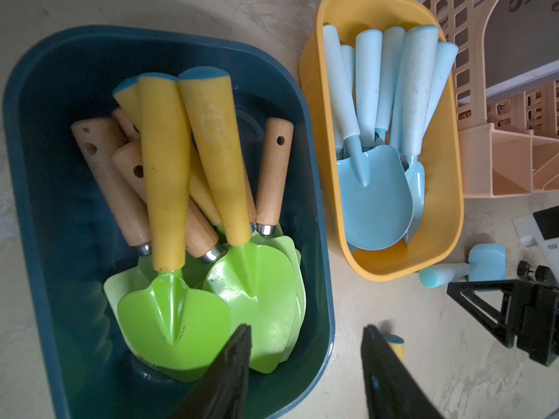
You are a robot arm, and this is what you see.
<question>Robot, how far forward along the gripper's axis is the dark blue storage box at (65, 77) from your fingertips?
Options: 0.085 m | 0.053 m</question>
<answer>0.085 m</answer>
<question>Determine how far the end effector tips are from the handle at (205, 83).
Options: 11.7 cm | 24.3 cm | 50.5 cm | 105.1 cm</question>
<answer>11.7 cm</answer>
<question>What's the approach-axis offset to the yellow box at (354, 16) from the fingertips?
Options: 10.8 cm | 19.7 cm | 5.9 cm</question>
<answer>19.7 cm</answer>
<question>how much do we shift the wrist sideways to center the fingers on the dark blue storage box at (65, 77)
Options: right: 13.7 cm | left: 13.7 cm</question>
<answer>left: 13.7 cm</answer>
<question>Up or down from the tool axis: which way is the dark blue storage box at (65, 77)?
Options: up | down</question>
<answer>up</answer>
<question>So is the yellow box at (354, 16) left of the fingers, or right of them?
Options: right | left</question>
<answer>right</answer>
